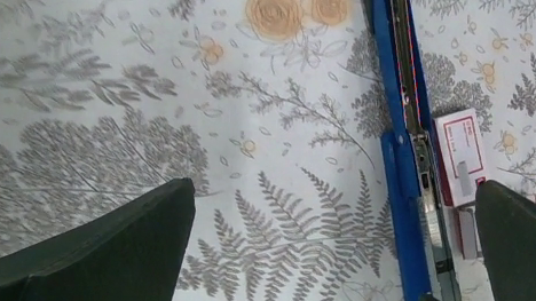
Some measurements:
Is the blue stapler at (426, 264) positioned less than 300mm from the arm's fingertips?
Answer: Yes.
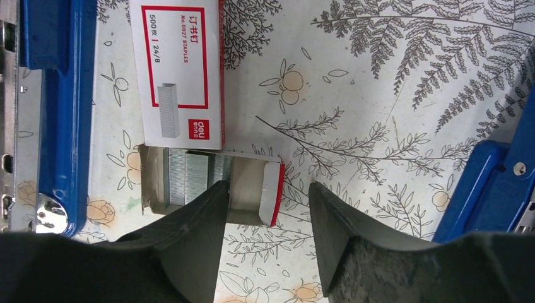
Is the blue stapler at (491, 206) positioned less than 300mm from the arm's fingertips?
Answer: Yes.
